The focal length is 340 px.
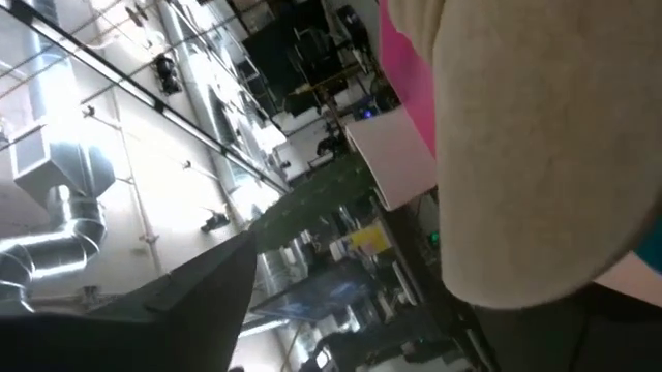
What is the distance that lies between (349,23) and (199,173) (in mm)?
2980

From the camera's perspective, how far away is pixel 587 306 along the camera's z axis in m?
0.061

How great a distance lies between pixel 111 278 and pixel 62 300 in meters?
0.490

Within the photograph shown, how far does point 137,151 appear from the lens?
3.838 m

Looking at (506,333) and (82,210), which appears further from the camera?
(82,210)

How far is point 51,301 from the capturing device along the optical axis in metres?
2.275

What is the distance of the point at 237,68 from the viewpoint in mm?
5436

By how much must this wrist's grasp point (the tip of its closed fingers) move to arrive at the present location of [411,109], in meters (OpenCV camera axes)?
(0.089, -0.115, 0.293)

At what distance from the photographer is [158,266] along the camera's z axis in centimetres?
342.0

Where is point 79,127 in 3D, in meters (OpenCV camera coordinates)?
(-1.913, -0.474, 2.559)

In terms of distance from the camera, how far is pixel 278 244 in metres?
0.502

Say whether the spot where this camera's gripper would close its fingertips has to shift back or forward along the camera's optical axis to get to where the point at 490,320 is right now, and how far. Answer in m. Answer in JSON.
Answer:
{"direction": "back", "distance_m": 0.020}

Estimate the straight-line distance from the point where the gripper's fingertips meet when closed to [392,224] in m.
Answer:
1.023

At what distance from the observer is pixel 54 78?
8.597 ft

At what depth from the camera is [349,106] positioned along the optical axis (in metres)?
5.229

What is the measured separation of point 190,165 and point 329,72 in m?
2.439

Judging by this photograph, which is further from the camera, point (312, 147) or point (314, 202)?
point (312, 147)

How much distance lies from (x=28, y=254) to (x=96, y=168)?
88.5 cm

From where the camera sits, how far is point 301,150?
211.56 inches

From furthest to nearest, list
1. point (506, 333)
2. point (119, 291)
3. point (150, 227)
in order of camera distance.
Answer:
point (150, 227) → point (119, 291) → point (506, 333)

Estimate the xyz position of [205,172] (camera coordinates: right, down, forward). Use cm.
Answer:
(-188.0, -26.2, 514.4)

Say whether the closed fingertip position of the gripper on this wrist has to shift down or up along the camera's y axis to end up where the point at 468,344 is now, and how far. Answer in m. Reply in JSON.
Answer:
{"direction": "down", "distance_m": 0.470}

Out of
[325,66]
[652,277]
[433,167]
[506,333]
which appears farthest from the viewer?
[325,66]

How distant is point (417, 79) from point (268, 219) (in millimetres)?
277

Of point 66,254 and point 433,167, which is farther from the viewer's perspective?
point 66,254

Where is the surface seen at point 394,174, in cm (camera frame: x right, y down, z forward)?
(8.5, -1.9, 42.9)

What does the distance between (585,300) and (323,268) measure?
1.068m
